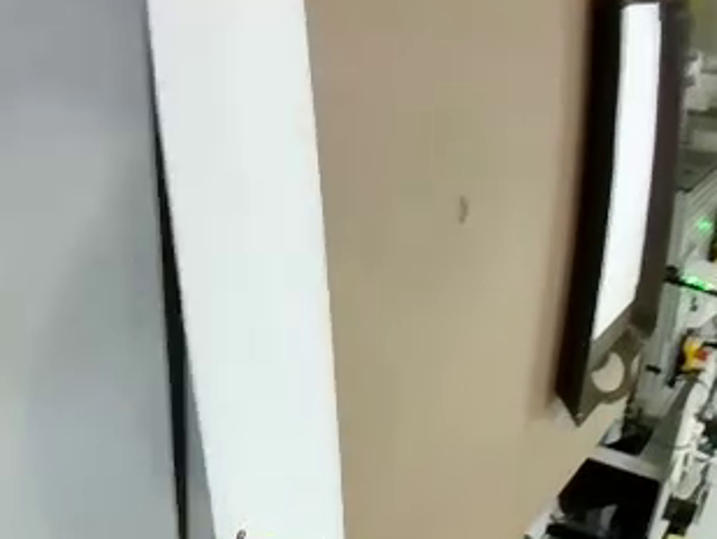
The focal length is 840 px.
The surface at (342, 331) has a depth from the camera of 15.1 in.
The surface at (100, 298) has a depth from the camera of 9.7 in.
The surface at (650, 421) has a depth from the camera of 100.2 in.
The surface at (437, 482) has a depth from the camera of 20.9 in.
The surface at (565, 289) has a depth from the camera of 26.6 in.
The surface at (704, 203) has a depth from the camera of 93.1 in.
